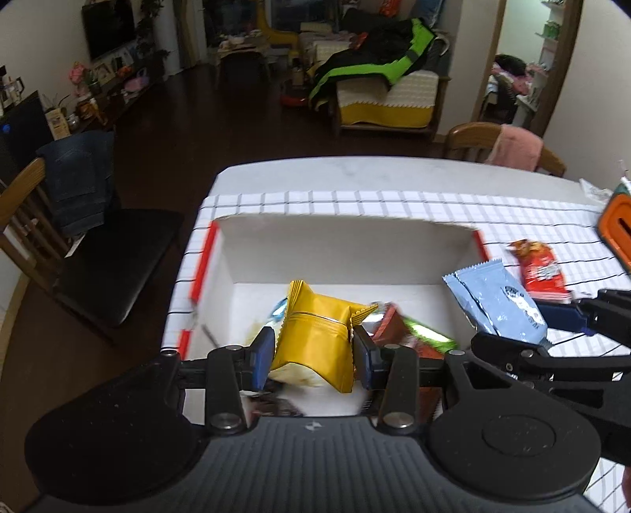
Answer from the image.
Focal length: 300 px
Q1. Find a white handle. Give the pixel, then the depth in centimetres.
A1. This image doesn't seem to have a white handle in it.

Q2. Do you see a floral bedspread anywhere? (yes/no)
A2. No

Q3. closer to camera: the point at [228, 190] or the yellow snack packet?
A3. The yellow snack packet

